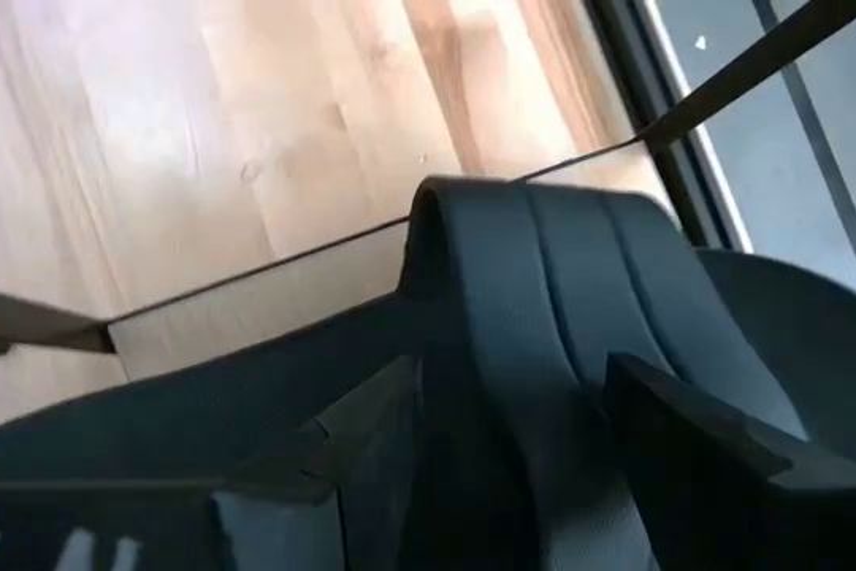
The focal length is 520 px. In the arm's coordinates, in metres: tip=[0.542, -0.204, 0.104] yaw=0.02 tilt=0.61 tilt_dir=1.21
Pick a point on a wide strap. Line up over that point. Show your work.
Wide strap: at (550, 318)
Going straight down, the gripper lands at: (518, 373)
Offset right in the picture: about 0.010 m
Offset up in the picture: about 0.013 m
Picture right, in the arm's axes = (cos(yaw), sin(yaw)) = (cos(0.02), sin(0.02)) = (1.000, 0.020)
Picture up, in the arm's axes = (-sin(yaw), cos(yaw)) = (-0.020, 1.000)
Move = offset right * picture right + offset up * picture up = 0.010 * (1.000, 0.020) + 0.013 * (-0.020, 1.000) = (0.010, 0.013) m
Target = tip + move = (0.542, -0.204) + (0.010, 0.013) = (0.552, -0.191) m
Length of the move = sqrt(0.010^2 + 0.013^2) = 0.016 m
Lined up already (within 0.02 m)? 0.016 < 0.02, so yes
